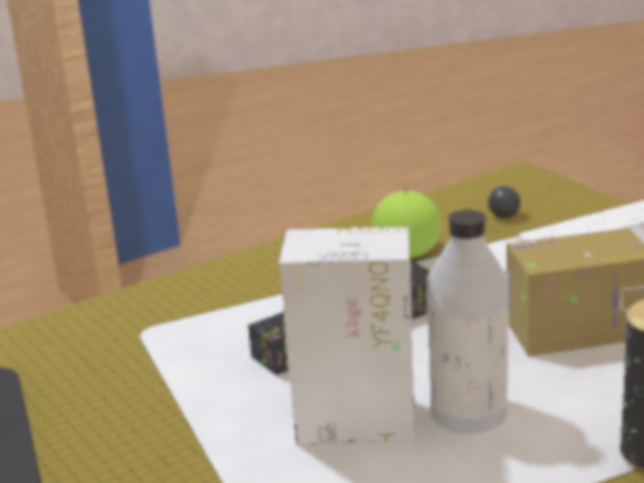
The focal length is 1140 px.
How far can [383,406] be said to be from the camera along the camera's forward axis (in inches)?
36.91

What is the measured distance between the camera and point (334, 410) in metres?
0.942

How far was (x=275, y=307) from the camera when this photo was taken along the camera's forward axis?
1181 mm

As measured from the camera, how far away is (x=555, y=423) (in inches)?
37.66

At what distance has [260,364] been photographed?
108.0 centimetres

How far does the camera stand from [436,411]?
96.4cm

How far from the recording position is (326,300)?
0.899m

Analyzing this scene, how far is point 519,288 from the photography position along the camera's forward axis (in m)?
1.055

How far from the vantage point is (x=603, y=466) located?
0.897 m
